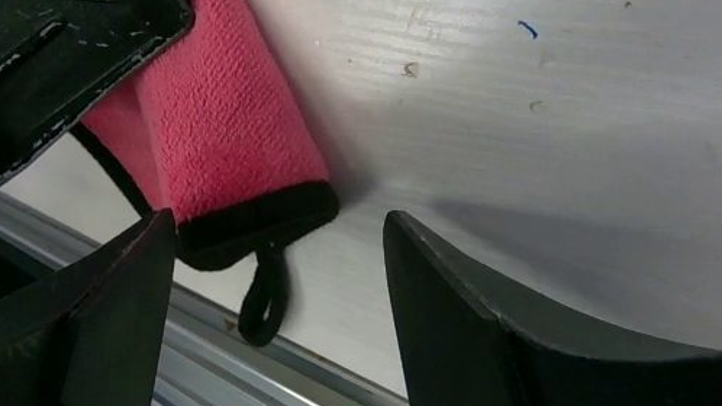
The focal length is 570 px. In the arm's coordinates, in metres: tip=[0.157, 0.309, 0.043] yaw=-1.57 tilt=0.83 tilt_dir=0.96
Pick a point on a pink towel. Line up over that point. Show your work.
Pink towel: pixel (206, 129)
Where the gripper would land: (335, 192)
Offset right in the picture: about -0.032 m
Offset up in the picture: about 0.017 m
Picture right, in the arm's axes = (cos(yaw), sin(yaw)) = (cos(-1.57), sin(-1.57)) = (0.001, -1.000)
Picture up, in the arm's axes = (-sin(yaw), cos(yaw)) = (1.000, 0.001)
Move = offset right * picture right + offset up * picture up = -0.032 * (0.001, -1.000) + 0.017 * (1.000, 0.001) = (0.017, 0.032) m
Target = tip + move = (0.157, 0.309) + (0.017, 0.032) = (0.174, 0.341) m
Length of the move = sqrt(0.017^2 + 0.032^2) = 0.036 m
Lined up already (within 0.02 m)? 0.036 >= 0.02, so no
